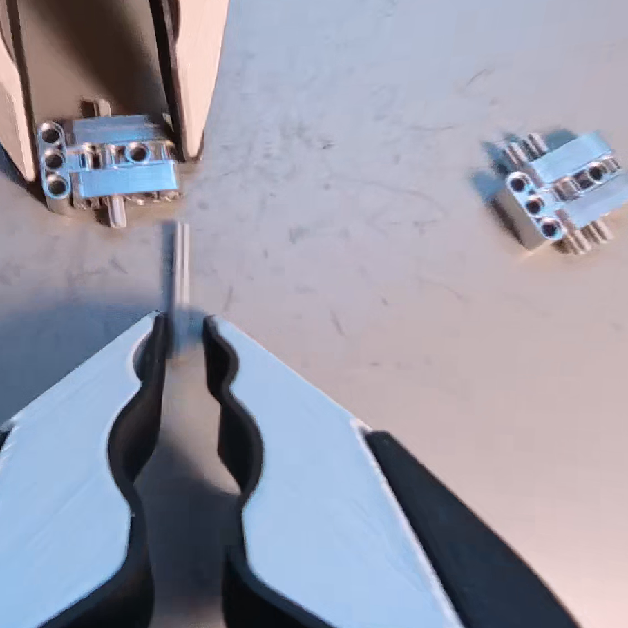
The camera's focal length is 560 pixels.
Q1. Tell me how far into the scene pixel (x=436, y=129) sits, measured from the camera. Answer in inches. Number only.
A1. 7.7

Q2. In this image, is pixel (x=66, y=459) over 1 inch away from the camera?
A2. yes

Q3. Tell me how far into the scene pixel (x=7, y=588) sits, measured from the camera. Answer in inches. Number only.
A3. 2.3

Q4. how far away is pixel (x=301, y=338) from the camera in this shot
Answer in inches. Number only.
A4. 6.3

